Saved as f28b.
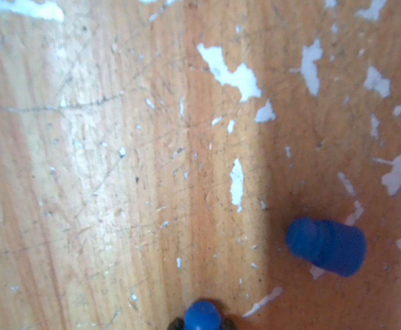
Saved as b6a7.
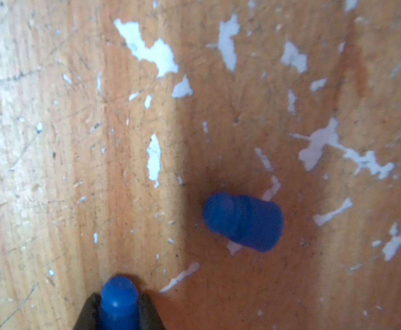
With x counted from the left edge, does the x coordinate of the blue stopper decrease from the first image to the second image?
yes
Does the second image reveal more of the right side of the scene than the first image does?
yes
